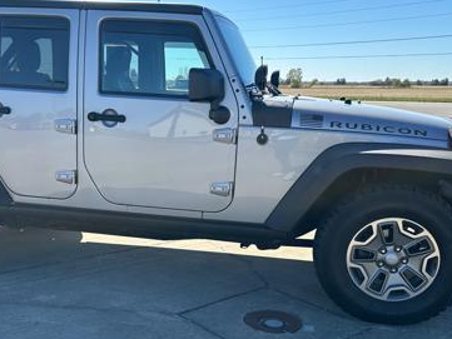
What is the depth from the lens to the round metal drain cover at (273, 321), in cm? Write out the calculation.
Edge pixels: (243, 318), (303, 324)
True size across the view ≈ 40.8 cm
Apparent size = √((303 − 243)² + (324 − 318)²) = 60 px
Focal length ≈ 530 px
Depth = focal length × true size / apparent size = 530 × 40.8 / 60 = 360.4 cm
